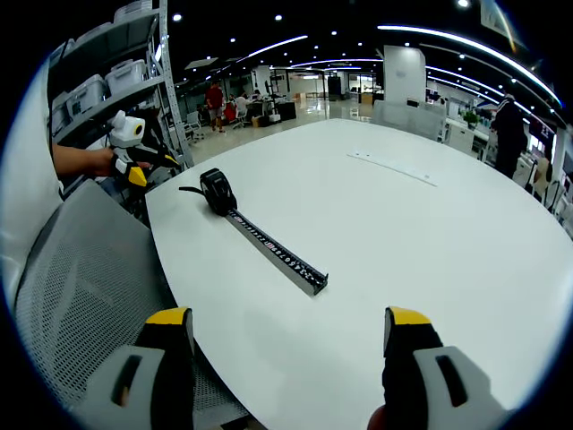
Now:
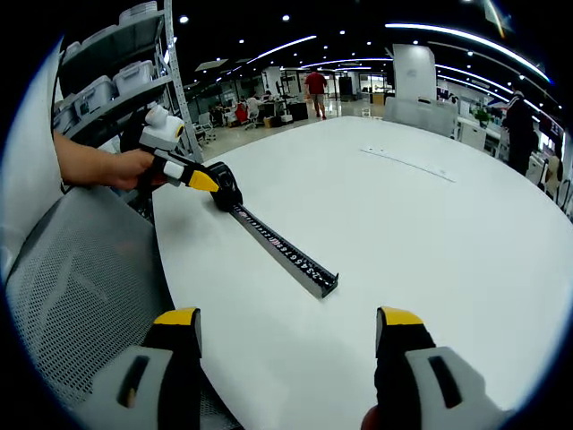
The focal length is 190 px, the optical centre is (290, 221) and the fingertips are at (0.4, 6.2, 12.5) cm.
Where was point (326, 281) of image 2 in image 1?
[317, 280]
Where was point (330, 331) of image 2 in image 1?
[323, 326]
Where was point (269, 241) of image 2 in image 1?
[265, 245]
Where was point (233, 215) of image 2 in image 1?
[228, 220]
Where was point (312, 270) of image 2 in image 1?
[304, 271]
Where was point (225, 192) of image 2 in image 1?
[221, 198]
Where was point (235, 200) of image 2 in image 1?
[230, 205]
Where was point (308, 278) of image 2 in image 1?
[301, 278]
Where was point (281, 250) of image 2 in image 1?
[276, 253]
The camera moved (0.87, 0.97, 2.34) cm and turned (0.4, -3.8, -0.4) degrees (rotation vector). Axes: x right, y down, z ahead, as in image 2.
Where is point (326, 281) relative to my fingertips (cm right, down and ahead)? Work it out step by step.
Same point in image 1: (317, 280)
Lens distortion: small
With the camera's turn undone = (317, 280) rotated by (-0.4, 3.8, 0.4) degrees = (330, 282)
Parallax in x = 330 - 326 = 4 px, too small to triangulate
Estimated depth ≈ 19.2 cm
Right of the camera ≈ 3.8 cm
Down from the camera ≈ 6.4 cm
Offset = (right, down, depth) - fingertips = (3.8, 6.4, 19.2) - (0.4, 6.2, 12.5) = (3.4, 0.2, 6.7) cm
Would closing now pinch that exact spot? no
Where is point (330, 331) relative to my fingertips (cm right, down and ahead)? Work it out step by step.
Same point in image 1: (323, 326)
Lens distortion: too large to triangulate
Estimated depth ≈ 16.0 cm
Right of the camera ≈ 3.9 cm
Down from the camera ≈ 10.8 cm
Offset = (right, down, depth) - fingertips = (3.9, 10.8, 16.0) - (0.4, 6.2, 12.5) = (3.5, 4.6, 3.5) cm
Would closing now pinch that exact spot? no
